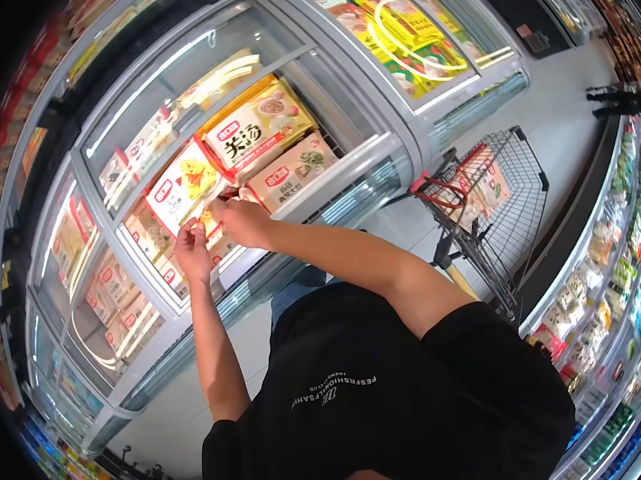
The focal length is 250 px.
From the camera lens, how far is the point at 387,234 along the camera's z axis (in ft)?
5.004

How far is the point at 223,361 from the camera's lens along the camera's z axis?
0.379 m

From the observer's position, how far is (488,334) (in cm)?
21.9

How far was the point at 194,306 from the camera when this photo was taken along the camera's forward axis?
41.0 centimetres

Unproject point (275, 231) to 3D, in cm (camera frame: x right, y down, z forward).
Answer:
(-7.3, -1.4, 39.6)

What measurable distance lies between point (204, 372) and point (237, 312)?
0.325 m

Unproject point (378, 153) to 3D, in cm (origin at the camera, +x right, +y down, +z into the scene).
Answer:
(12.8, -20.0, 52.8)

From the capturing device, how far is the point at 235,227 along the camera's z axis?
42.6 centimetres

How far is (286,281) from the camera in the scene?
27.95 inches

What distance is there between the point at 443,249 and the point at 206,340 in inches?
20.46

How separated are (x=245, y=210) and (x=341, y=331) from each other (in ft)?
0.854

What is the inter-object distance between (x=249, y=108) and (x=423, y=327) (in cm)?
74.8

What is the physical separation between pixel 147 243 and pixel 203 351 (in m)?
0.576

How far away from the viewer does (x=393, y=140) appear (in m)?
0.519

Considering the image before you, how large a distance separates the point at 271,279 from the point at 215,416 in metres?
0.448

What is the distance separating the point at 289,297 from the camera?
0.629 metres

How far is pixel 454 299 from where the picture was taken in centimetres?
24.3

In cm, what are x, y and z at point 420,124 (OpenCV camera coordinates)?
(23.3, -28.2, 50.9)
